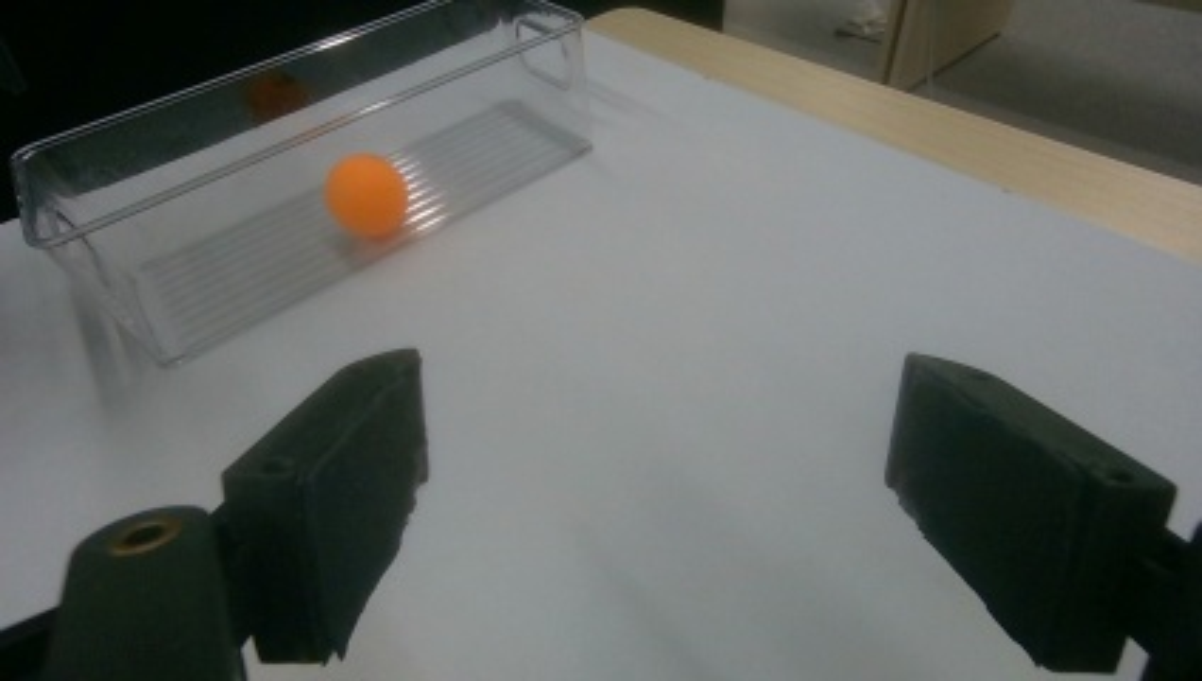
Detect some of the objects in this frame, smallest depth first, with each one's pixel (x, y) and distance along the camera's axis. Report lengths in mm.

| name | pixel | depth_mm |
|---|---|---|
| clear plastic bin | [194, 217] | 253 |
| orange ball | [364, 194] | 296 |

